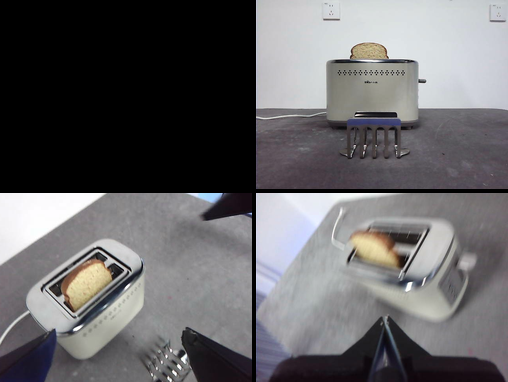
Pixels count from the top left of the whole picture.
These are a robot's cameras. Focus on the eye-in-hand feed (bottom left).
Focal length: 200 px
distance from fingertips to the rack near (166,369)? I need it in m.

0.409 metres.

